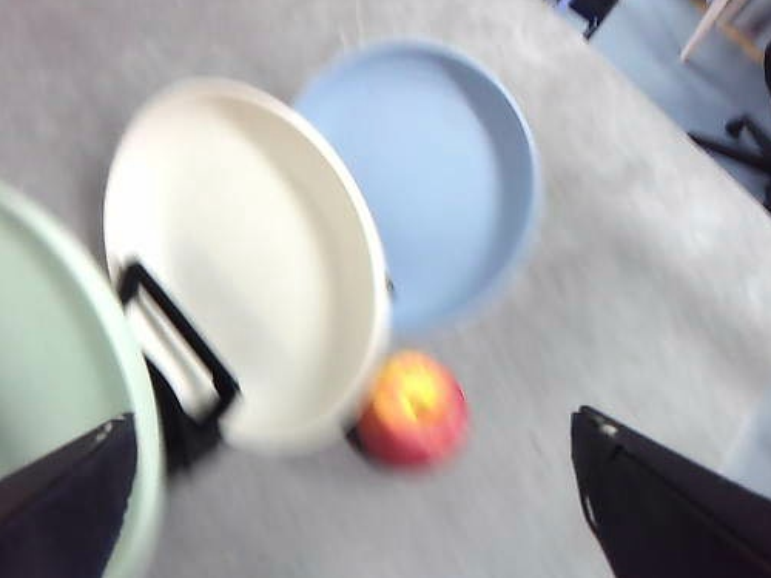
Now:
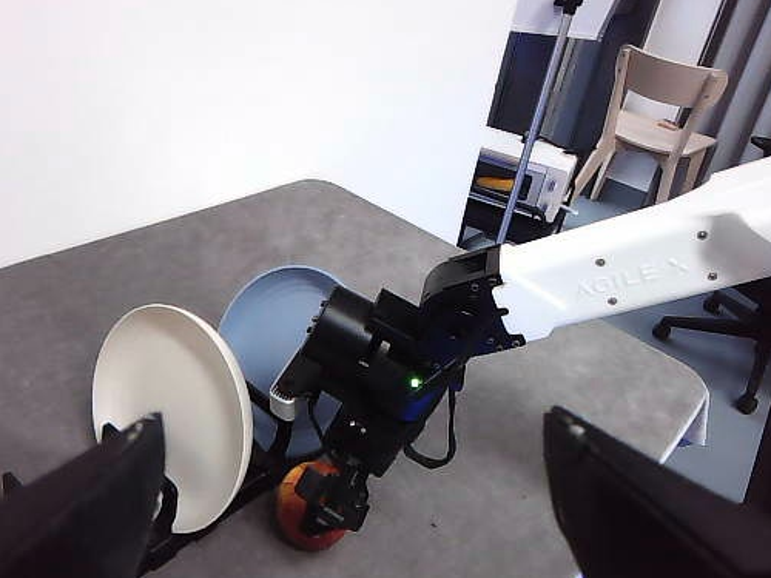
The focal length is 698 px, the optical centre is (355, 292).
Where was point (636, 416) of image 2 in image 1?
[755, 315]
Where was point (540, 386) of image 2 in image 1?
[657, 256]
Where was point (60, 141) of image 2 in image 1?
out of view
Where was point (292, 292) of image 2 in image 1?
[418, 87]
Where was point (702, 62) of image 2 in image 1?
out of view
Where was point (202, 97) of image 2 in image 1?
out of view
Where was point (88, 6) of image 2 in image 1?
out of view
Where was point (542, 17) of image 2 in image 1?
out of view
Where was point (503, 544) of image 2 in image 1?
hidden
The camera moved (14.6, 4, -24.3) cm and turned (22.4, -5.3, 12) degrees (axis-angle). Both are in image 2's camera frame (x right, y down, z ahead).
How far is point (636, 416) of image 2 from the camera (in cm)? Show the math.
Same point in image 1: (755, 315)
Lens distortion: small
With the camera's turn undone = (755, 315) rotated by (-22.4, 5.3, -12) degrees = (906, 508)
Shift in x = 906 - 636 = 270 px
Pixels from centre = 906 - 355 = 551 px
Depth = (focal length · move right - pixels from centre · move ahead) / shift = (698 · 14.6 - 551 · (-24.3)) / 270 = (10190.8 - (-13389.3)) / 270 = 23580.1 / 270 = 87.3 cm
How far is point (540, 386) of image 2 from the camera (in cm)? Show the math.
Same point in image 1: (657, 256)
Lens distortion: small
With the camera's turn undone = (657, 256) rotated by (-22.4, 5.3, -12) degrees = (766, 464)
Shift in x = 766 - 540 = 226 px
Pixels from centre = 766 - 355 = 411 px
Depth = (focal length · move right - pixels from centre · move ahead) / shift = (698 · 14.6 - 411 · (-24.3)) / 226 = (10190.8 - (-9987.3)) / 226 = 20178.1 / 226 = 89.3 cm
